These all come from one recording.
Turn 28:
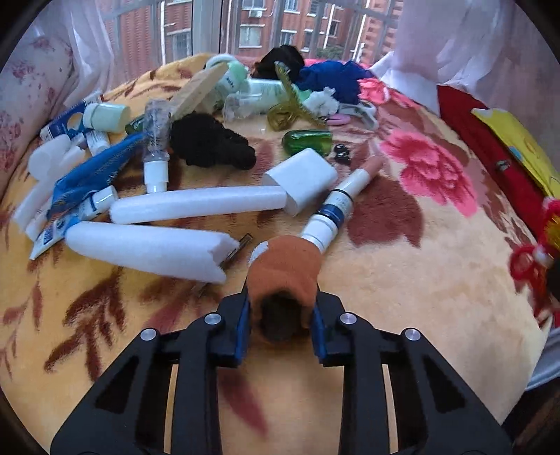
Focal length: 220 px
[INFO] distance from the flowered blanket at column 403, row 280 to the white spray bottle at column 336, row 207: 0.079 m
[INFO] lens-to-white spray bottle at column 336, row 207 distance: 0.156 m
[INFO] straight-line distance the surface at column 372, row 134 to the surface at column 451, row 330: 0.257 m
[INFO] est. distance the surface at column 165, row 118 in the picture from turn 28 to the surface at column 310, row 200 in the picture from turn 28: 0.138 m
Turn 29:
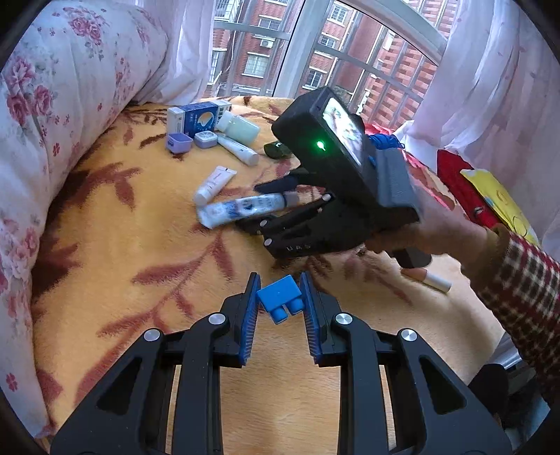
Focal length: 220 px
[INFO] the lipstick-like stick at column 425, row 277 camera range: 0.235 m
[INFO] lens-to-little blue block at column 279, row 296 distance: 0.100 m
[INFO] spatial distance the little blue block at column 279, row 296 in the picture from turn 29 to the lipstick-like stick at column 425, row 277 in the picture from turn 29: 0.237 m
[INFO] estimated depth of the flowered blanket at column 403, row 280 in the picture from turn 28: 0.145 m
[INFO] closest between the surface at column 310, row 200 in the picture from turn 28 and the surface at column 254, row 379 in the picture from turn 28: the surface at column 254, row 379 in the picture from turn 28
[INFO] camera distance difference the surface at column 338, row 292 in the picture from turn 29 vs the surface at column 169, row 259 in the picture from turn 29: 0.028 m
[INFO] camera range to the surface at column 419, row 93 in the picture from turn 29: 0.622 m
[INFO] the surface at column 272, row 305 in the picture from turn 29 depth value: 0.098 m
